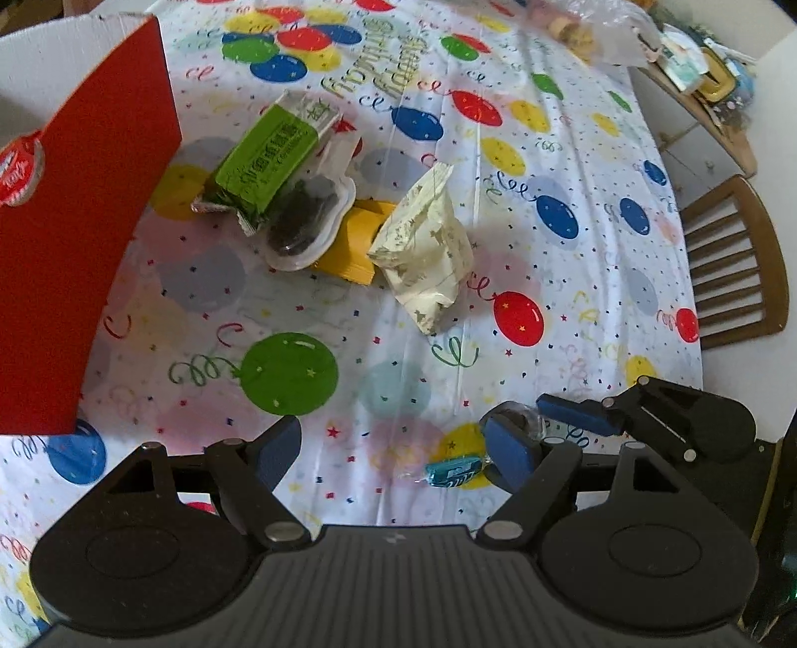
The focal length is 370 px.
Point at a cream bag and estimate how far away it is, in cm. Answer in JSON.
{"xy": [428, 244], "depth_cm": 17.2}
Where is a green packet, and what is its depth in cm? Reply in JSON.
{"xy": [269, 159], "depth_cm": 19.6}
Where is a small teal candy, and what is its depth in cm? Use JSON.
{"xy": [451, 471], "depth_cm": 19.1}
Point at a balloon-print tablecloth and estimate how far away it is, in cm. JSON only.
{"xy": [548, 149], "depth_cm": 29.7}
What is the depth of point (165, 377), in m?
0.170
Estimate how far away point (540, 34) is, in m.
0.384
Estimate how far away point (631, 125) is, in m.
0.382
